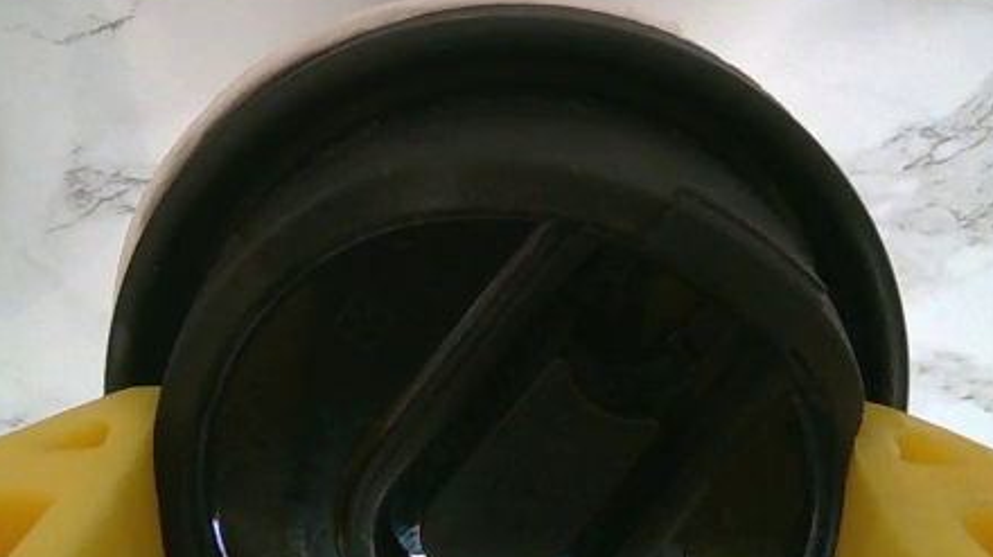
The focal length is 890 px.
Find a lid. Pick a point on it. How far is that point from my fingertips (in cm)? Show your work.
Where the fingertips would meet: pixel (502, 454), depth ≈ 9.5 cm
Lid: pixel (513, 316), depth ≈ 7.7 cm
Forward = object depth − fingertip depth = 7.7 − 9.5 = -1.8 cm
Right of the fingertips ≈ 0.1 cm
Down from the fingertips ≈ -1.8 cm
Distance = √(forward² + right² + down²) = √((-1.8)² + 0.1² + (-1.8)²) = 2.5 cm
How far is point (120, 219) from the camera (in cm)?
21.2
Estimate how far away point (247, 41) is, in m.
0.202
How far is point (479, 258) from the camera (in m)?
0.079
